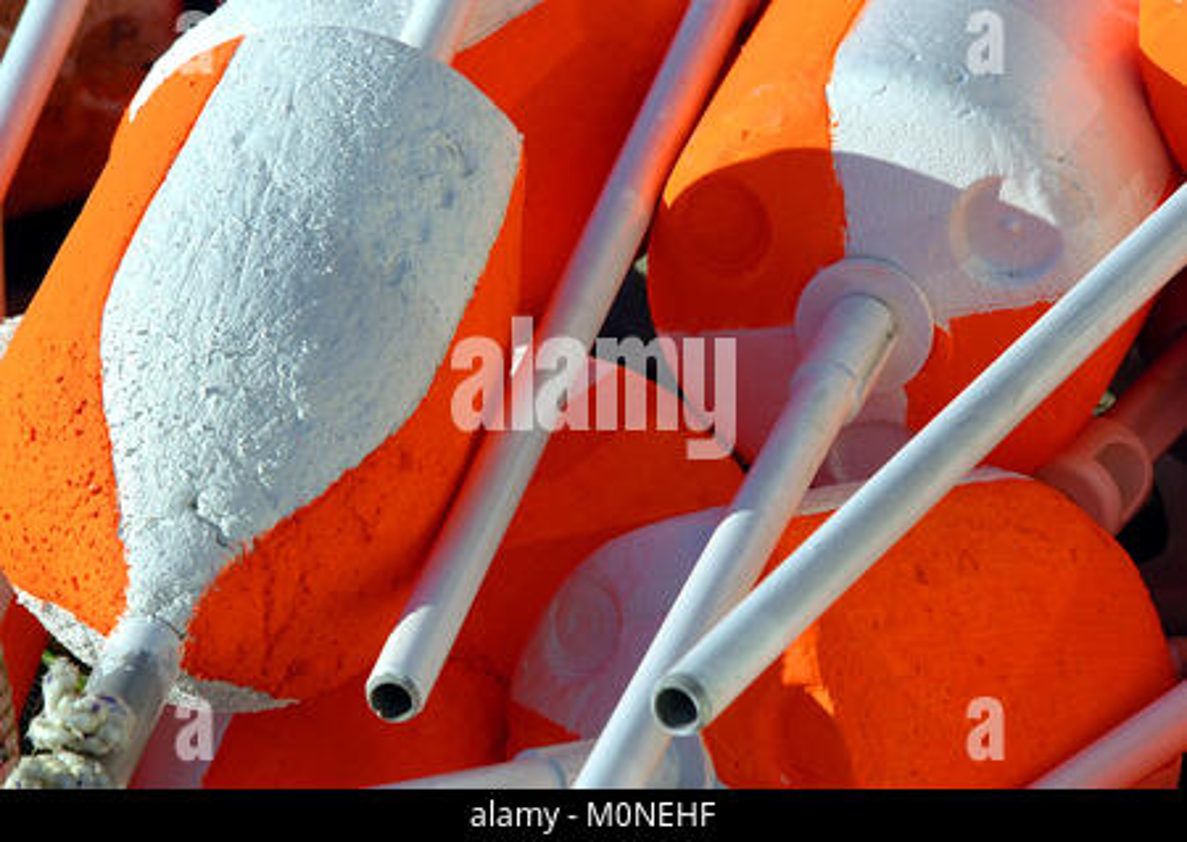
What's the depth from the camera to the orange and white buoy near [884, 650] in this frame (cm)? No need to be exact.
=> ~98 cm
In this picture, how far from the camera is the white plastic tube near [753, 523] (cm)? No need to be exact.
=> ~98 cm
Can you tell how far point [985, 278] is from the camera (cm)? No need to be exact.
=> ~106 cm
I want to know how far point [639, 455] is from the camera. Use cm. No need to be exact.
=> ~110 cm
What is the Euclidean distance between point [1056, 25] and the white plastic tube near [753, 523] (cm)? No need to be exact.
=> ~25 cm
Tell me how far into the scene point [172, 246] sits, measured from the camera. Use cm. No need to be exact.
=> ~95 cm
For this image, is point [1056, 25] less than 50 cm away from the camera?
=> no
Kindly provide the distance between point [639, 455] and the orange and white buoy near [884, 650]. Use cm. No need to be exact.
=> ~17 cm
